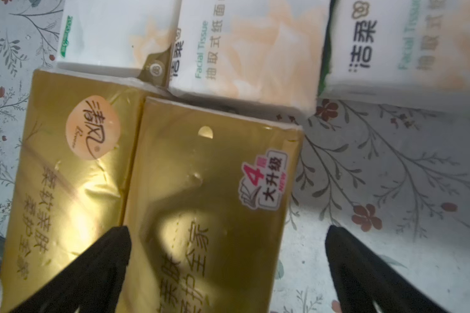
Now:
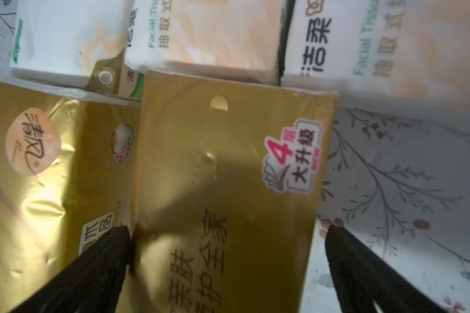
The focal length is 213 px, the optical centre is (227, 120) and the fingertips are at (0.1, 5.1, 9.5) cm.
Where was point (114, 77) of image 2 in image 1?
[163, 70]
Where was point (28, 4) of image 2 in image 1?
[78, 2]
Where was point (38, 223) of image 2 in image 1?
[97, 206]
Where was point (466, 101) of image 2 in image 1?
out of view
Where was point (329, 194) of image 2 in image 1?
[361, 181]
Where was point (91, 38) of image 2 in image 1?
[144, 33]
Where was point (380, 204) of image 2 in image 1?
[410, 189]
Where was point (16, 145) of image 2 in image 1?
[77, 131]
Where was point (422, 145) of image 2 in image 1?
[447, 134]
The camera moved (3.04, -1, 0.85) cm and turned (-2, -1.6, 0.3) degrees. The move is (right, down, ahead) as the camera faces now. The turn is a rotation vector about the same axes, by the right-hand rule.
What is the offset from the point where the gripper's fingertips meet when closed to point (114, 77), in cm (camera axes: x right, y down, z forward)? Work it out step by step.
Match in image 1: (163, 70)
Lens distortion: small
Corrected for the turn = (163, 70) rotated by (2, 1.6, -0.3) degrees = (169, 63)
Disparity in x = 169 - 114 = 55 px
Pixels from centre = 169 - 227 = -58 px
Depth = (focal length * move right - pixels from centre * move ahead) / disparity = (213 * 3.04 - (-58) * 0.85) / 55 = (647.52 - (-49.3)) / 55 = 696.82 / 55 = 12.7 cm
Right of the camera ≈ -6.7 cm
Down from the camera ≈ -2.4 cm
Offset = (right, down, depth) - fingertips = (-6.7, -2.4, 12.7) - (0.1, 5.1, 9.5) = (-6.8, -7.5, 3.2) cm
Would the fingertips close on that exact spot? no
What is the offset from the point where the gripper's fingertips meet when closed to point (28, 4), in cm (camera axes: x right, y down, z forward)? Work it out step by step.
Match in image 1: (78, 2)
Lens distortion: small
Corrected for the turn = (78, 2) rotated by (2, 1.6, -0.3) degrees = (83, -5)
Disparity in x = 83 - 28 = 55 px
Pixels from centre = 83 - 227 = -144 px
Depth = (focal length * move right - pixels from centre * move ahead) / disparity = (213 * 3.04 - (-144) * 0.85) / 55 = (647.52 - (-122.4)) / 55 = 769.92 / 55 = 14.0 cm
Right of the camera ≈ -13.1 cm
Down from the camera ≈ -7.1 cm
Offset = (right, down, depth) - fingertips = (-13.1, -7.1, 14.0) - (0.1, 5.1, 9.5) = (-13.2, -12.2, 4.5) cm
Would the fingertips close on that exact spot? no
